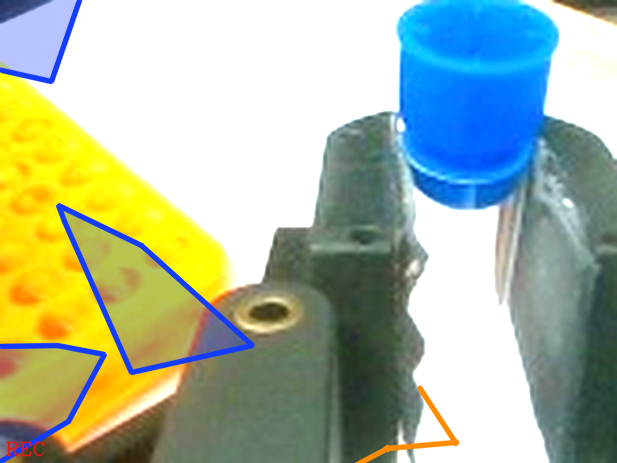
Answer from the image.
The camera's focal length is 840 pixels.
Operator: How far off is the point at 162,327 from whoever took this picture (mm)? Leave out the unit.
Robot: 308
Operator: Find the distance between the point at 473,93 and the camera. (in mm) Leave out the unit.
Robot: 68
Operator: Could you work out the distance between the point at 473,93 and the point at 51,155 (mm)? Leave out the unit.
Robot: 339
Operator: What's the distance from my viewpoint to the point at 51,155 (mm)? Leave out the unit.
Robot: 381
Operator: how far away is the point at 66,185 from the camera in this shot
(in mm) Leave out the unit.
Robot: 365
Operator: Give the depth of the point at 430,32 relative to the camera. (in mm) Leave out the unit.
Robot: 71
